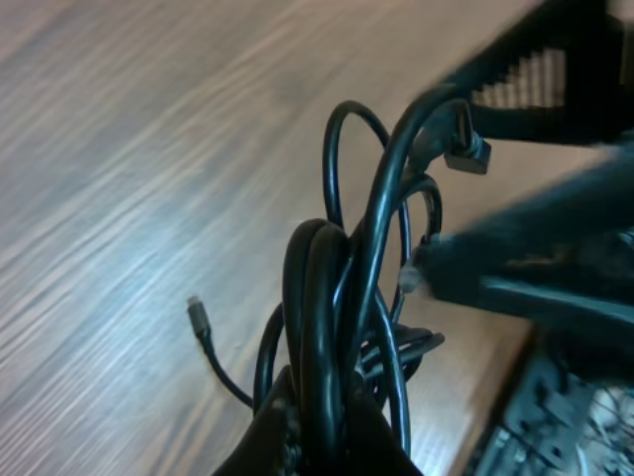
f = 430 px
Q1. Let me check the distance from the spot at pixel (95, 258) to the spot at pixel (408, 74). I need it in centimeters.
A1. approximately 33.2 centimeters

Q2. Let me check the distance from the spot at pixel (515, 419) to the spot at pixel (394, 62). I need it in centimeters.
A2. approximately 34.4 centimeters

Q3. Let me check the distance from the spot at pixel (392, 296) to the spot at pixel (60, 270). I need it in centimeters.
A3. approximately 25.1 centimeters

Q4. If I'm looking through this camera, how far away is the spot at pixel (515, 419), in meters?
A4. approximately 0.334 meters

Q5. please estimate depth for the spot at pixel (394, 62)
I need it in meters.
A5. approximately 0.430 meters

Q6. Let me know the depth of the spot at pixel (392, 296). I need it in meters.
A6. approximately 0.361 meters

